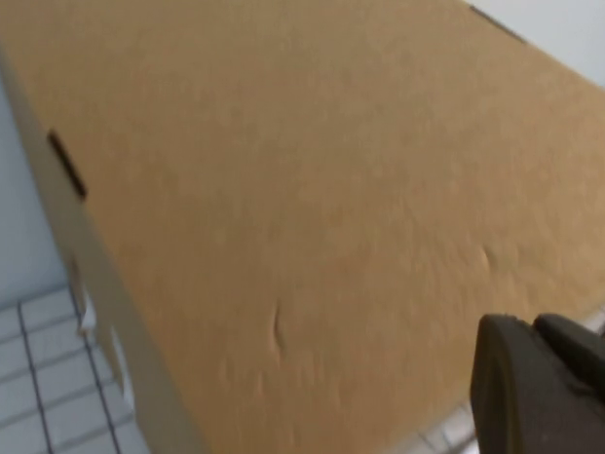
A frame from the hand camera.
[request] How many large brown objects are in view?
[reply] Just one
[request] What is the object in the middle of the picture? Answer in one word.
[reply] Box
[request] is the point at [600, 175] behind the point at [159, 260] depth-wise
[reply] yes
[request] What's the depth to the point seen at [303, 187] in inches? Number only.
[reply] 11.4
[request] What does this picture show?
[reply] A brown cardboard box fills most of the view, with a white tiled surface behind it and part of a dark gripper at the lower right.
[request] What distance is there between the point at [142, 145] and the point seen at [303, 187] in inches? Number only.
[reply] 3.4
